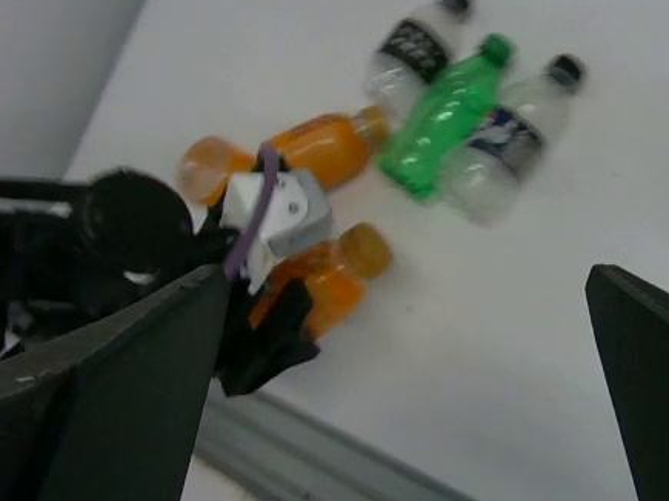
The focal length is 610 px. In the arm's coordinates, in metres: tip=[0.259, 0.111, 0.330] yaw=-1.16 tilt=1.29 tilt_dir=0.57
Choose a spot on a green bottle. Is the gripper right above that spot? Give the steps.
Green bottle: pixel (445, 119)
Where the gripper would land: (631, 384)
Error right in the image: about -0.116 m
Error up in the image: about 0.221 m
Image right, in the arm's axes = (cos(yaw), sin(yaw)) = (cos(-1.16), sin(-1.16)) = (0.399, -0.917)
Image up, in the arm's axes = (-sin(yaw), cos(yaw)) = (0.917, 0.399)
Move = error right * image right + error up * image up = -0.116 * (0.399, -0.917) + 0.221 * (0.917, 0.399) = (0.156, 0.195) m
Target = tip + move = (0.259, 0.111) + (0.156, 0.195) = (0.415, 0.306) m
Distance to move = sqrt(0.156^2 + 0.195^2) = 0.250 m
Lined up (within 0.02 m)? 0.250 >= 0.02, so no
